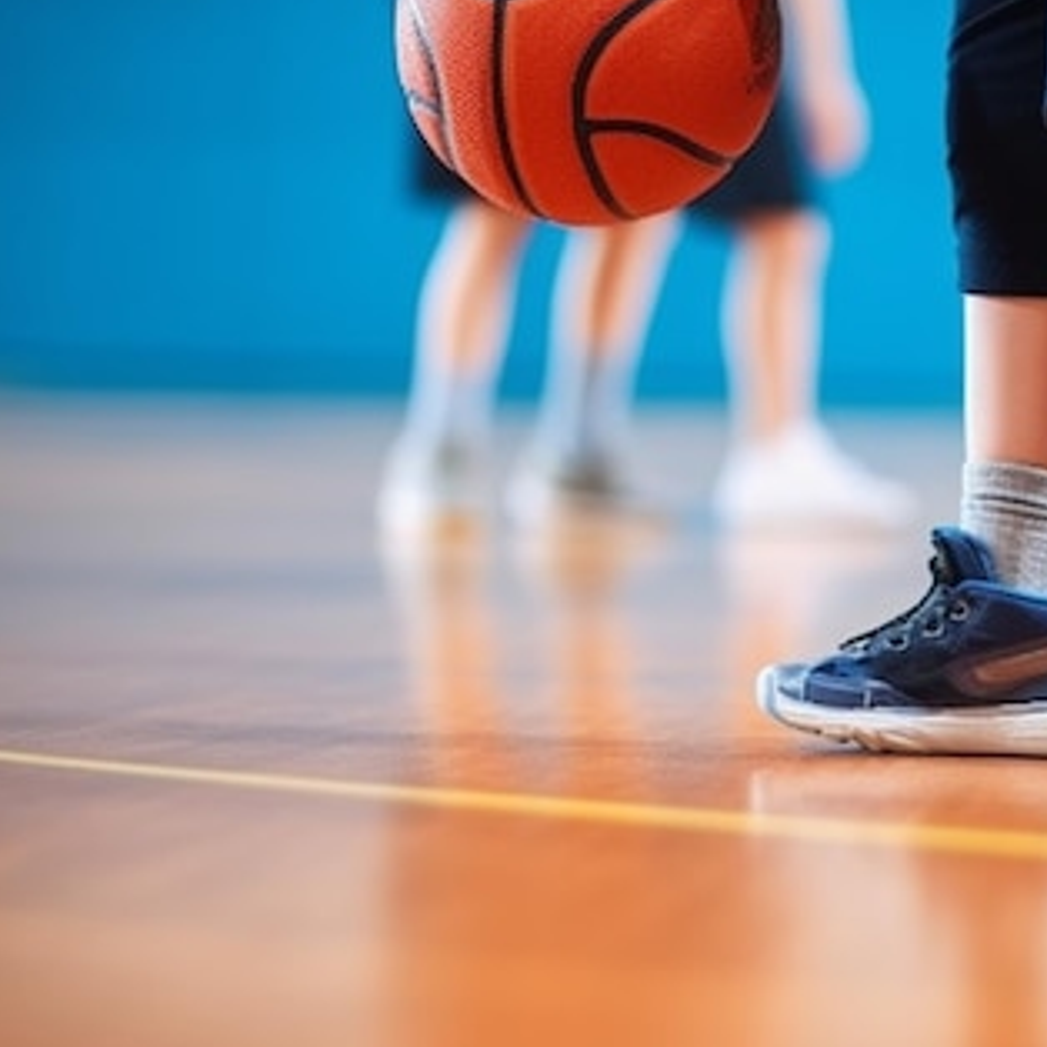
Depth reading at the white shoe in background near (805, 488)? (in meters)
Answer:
4.15 meters
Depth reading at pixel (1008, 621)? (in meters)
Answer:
2.26 meters
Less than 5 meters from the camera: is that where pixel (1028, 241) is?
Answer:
yes
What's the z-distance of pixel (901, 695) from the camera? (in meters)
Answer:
2.28 meters
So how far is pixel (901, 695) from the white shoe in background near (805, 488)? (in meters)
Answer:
1.88 meters
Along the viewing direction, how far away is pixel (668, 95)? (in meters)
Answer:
2.25 meters
